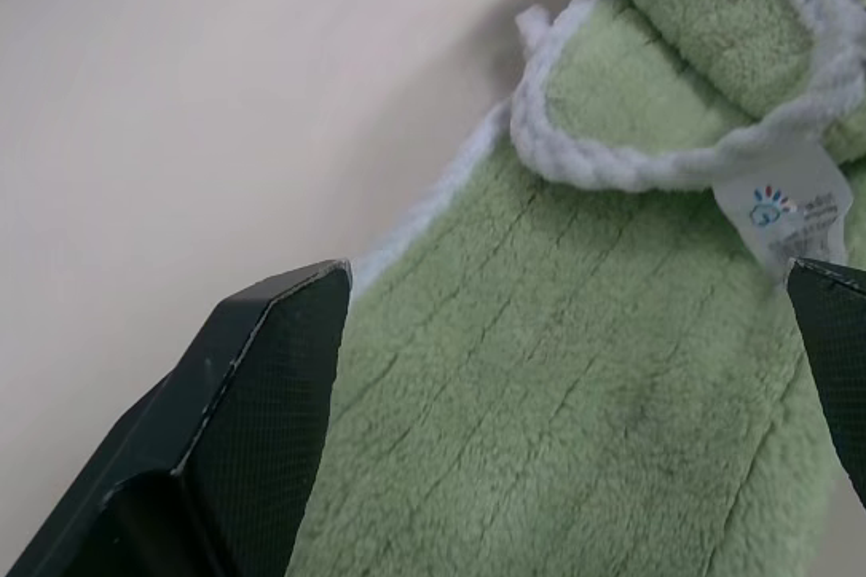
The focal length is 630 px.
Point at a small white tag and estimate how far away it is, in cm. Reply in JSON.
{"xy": [788, 208], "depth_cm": 13.5}
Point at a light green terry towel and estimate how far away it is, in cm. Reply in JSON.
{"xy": [579, 416], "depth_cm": 12.4}
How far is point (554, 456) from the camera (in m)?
0.120
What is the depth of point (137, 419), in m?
0.060
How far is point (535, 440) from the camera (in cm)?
12.1
